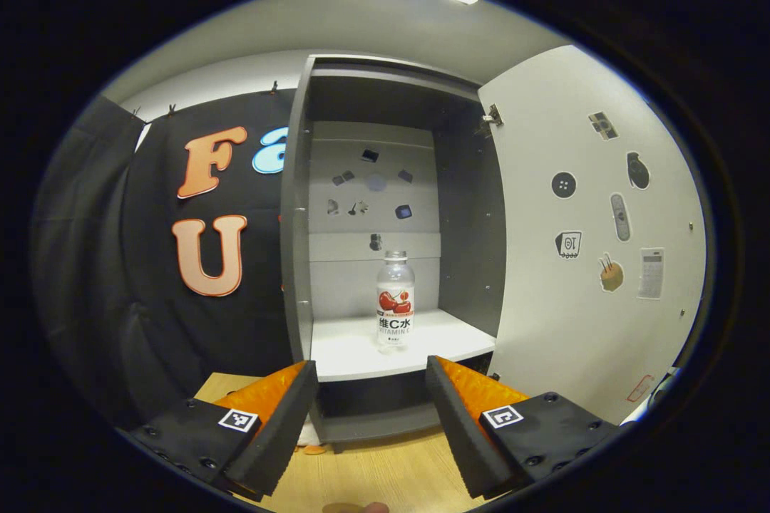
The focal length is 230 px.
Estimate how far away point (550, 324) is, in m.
0.252
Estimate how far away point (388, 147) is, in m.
0.624
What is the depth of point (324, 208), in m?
0.605
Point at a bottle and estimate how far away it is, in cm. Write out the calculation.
Pixel: (396, 305)
Endpoints: (376, 302), (414, 302)
Span in pixels = 414 - 376 = 38 px
Actual span ≈ 6.4 cm
Depth = focal length · actual span / span in pixels = 230 · 6.4 / 38 = 38.7 cm
